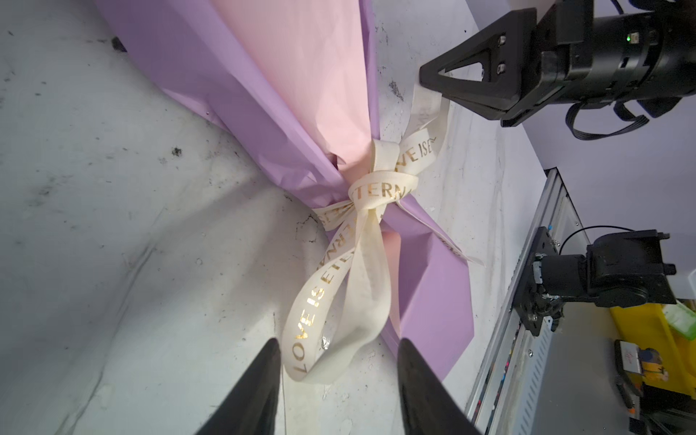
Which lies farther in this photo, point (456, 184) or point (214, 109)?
point (456, 184)

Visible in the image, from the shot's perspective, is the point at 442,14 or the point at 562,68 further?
the point at 442,14

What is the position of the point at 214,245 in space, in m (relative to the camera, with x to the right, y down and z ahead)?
(-0.089, 0.021, 0.173)

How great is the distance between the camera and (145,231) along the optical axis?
153 millimetres

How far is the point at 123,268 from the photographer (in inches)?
5.71

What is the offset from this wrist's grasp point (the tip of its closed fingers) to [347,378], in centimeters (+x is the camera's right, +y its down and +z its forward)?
(0.5, 8.0, 11.4)

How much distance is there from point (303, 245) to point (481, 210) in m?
0.300

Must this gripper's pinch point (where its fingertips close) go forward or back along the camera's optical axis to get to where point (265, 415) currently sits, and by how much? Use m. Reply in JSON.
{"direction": "back", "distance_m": 0.023}

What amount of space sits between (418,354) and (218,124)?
0.600ft

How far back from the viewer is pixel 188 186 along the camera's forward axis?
0.559ft

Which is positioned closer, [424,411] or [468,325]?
[424,411]

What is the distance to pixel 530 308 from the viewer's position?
0.389 meters

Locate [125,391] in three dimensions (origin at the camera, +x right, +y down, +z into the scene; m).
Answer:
(-0.120, 0.092, 0.136)

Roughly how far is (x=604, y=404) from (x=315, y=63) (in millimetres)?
785

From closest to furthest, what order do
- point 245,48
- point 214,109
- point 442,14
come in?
point 245,48 < point 214,109 < point 442,14

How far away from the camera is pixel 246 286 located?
0.179 m

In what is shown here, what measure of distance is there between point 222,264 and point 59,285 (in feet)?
0.258

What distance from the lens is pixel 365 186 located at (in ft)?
0.496

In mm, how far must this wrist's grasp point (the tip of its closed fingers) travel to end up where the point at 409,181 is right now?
105

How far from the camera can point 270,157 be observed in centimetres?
16.1

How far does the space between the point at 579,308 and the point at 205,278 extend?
701 mm

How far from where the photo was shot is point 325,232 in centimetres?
22.1

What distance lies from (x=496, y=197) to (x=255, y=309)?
15.94 inches

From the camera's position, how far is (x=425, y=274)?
170 millimetres

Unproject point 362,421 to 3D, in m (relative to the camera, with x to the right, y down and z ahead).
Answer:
(0.017, 0.164, 0.209)

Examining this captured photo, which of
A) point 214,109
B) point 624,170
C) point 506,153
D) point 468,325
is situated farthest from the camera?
point 624,170

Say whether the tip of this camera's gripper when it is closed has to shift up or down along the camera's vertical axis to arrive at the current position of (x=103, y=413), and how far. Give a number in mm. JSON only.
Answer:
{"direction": "down", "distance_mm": 48}
